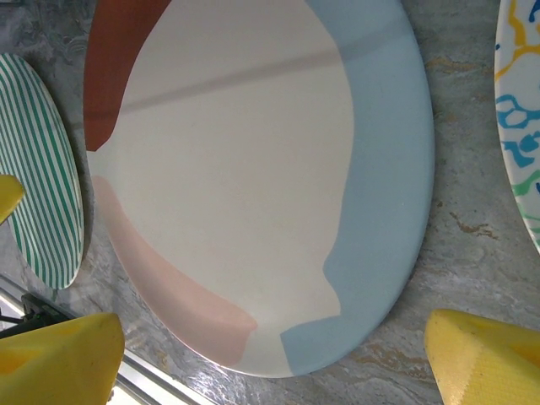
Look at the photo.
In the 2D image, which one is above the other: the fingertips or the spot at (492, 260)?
the spot at (492, 260)
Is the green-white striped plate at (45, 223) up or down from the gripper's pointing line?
down
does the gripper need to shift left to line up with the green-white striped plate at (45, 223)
yes
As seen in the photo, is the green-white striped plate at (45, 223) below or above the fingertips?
above
